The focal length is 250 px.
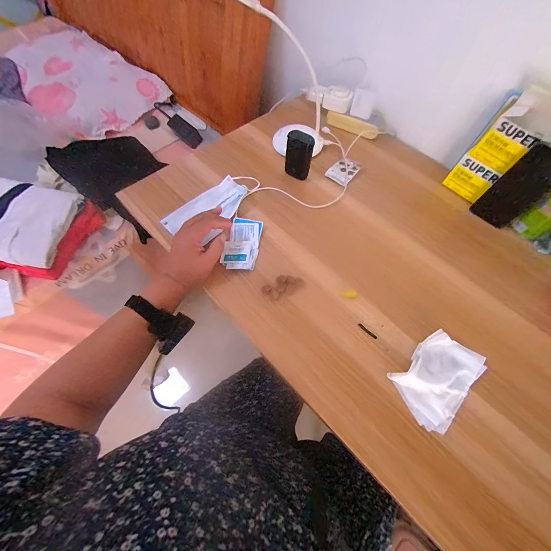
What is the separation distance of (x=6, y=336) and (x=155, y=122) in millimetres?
814

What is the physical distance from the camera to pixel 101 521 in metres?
0.171

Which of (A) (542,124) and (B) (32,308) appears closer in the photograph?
(A) (542,124)

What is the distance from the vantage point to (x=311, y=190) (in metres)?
0.540

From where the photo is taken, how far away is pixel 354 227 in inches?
19.14

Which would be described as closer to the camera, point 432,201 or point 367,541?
point 367,541

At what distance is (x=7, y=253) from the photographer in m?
0.621

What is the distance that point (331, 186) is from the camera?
54.4 cm

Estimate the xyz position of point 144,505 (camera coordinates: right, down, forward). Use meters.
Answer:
(-0.098, 0.172, 0.190)

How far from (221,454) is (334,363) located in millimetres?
201

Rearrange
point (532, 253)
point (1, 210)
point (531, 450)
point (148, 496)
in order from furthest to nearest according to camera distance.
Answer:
point (1, 210), point (532, 253), point (531, 450), point (148, 496)

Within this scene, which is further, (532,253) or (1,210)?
(1,210)

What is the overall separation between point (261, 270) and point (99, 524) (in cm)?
34.1

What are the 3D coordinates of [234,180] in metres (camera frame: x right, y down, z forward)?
(-0.083, -0.194, 0.518)

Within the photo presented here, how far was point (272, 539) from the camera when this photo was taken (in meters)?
0.224

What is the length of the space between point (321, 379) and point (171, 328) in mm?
253

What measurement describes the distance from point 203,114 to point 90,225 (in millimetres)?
589

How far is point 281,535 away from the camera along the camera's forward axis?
233mm

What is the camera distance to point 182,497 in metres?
0.206

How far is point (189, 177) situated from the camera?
0.532 m

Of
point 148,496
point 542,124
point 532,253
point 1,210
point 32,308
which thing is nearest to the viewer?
point 148,496

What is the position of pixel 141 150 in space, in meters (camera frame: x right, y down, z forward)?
(-0.410, -0.382, 0.776)

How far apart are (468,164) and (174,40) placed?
95.6cm
